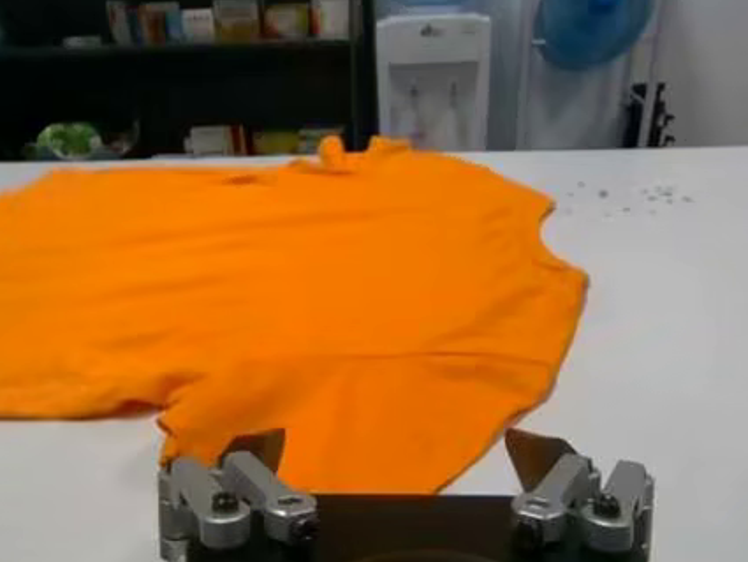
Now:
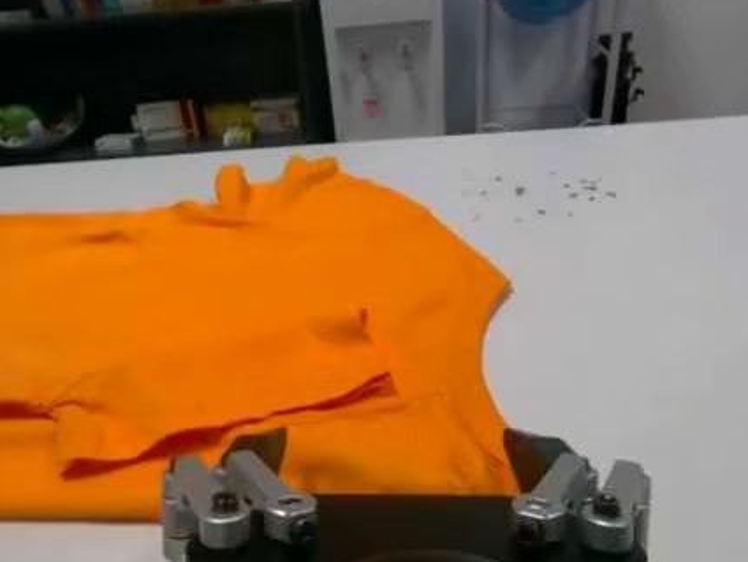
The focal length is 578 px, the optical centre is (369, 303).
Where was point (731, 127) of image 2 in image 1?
out of view
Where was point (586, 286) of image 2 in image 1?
[678, 264]
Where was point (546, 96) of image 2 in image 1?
[579, 138]
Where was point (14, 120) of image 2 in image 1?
[76, 136]
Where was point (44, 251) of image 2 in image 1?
[187, 223]
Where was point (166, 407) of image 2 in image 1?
[339, 333]
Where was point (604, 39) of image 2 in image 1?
[639, 88]
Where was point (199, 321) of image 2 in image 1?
[346, 277]
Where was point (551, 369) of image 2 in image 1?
[661, 319]
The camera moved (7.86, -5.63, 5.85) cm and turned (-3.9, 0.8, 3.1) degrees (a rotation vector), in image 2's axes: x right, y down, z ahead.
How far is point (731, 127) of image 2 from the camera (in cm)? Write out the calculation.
Same point in image 1: out of view, so can't triangulate
Estimated depth ≈ 54.8 cm
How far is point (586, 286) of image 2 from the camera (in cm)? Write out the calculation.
Same point in image 1: (678, 264)
Lens distortion: small
Without the rotation = (678, 264) rotated by (3.9, -0.8, -3.1) degrees = (666, 208)
Disparity in x = 666 − 586 = 80 px
Pixels from centre = 666 − 369 = 297 px
Depth = (focal length × move right − pixels from centre × move ahead) / disparity = (578 × 7.86 − 297 × 5.85) / 80 = (4543.08 − 1737.45) / 80 = 2805.63 / 80 = 35.1 cm
